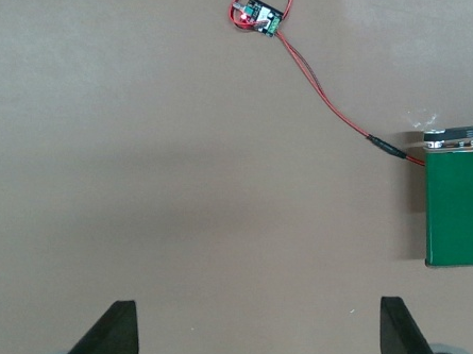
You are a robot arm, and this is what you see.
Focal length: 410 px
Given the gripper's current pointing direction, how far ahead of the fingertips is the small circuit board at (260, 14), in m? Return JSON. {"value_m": 0.397}
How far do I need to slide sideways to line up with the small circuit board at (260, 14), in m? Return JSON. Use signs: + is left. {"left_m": 0.025}
